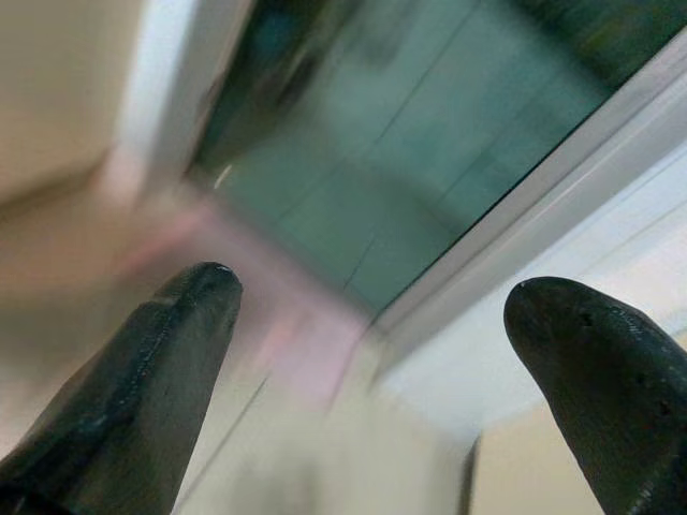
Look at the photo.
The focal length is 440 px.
does point [457, 244] sit closer to the lens than point [673, 190] does
Answer: no
Checking: how far is point [126, 126] from my camera right now?
Answer: approx. 87.1 centimeters
camera distance: point [142, 65] less than point [180, 152]?
Answer: yes
Tell me the distance from the viewpoint to point [595, 216].
Answer: approx. 72.6 centimeters
I want to know how far point [180, 152] is from point [673, 190].
Answer: approx. 96.6 centimeters
Compute the depth of point [613, 351] in camera coordinates.
Answer: approx. 7.0 centimeters
